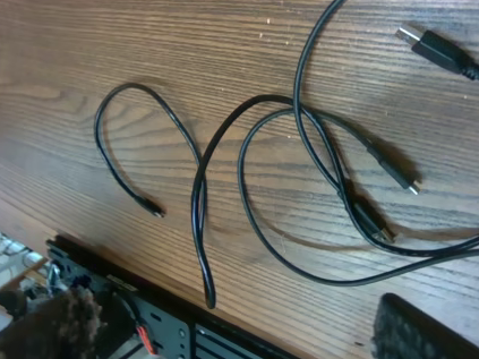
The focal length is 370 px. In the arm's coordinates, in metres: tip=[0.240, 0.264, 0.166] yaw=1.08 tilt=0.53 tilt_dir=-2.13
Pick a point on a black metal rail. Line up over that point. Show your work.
Black metal rail: pixel (185, 336)
Spot straight below the gripper: (378, 140)
Offset right in the image ≈ -0.155 m
Offset up in the image ≈ -0.232 m
Image right, in the arm's axes = (cos(yaw), sin(yaw)) = (cos(1.08), sin(1.08)) = (0.471, 0.882)
Image up, in the arm's axes = (-sin(yaw), cos(yaw)) = (-0.882, 0.471)
Move = offset right * image right + offset up * image up = -0.155 * (0.471, 0.882) + (-0.232) * (-0.882, 0.471) = (0.132, -0.246) m
Goal = tip + move = (0.240, 0.264) + (0.132, -0.246) = (0.372, 0.018) m
Length of the move = sqrt(0.132^2 + (-0.246)^2) = 0.279 m
Lined up before moving (within 0.02 m)? 0.279 >= 0.02, so no
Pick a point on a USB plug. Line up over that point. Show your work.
USB plug: pixel (435, 48)
Spot straight below the gripper: (378, 140)
Offset right in the image ≈ 0.023 m
Offset up in the image ≈ 0.058 m
Image right, in the arm's axes = (cos(yaw), sin(yaw)) = (cos(1.08), sin(1.08)) = (0.471, 0.882)
Image up, in the arm's axes = (-sin(yaw), cos(yaw)) = (-0.882, 0.471)
Move = offset right * image right + offset up * image up = 0.023 * (0.471, 0.882) + 0.058 * (-0.882, 0.471) = (-0.040, 0.048) m
Goal = tip + move = (0.240, 0.264) + (-0.040, 0.048) = (0.200, 0.312) m
Length of the move = sqrt((-0.040)^2 + 0.048^2) = 0.062 m
Lined up before moving (within 0.02 m)? 0.062 >= 0.02, so no
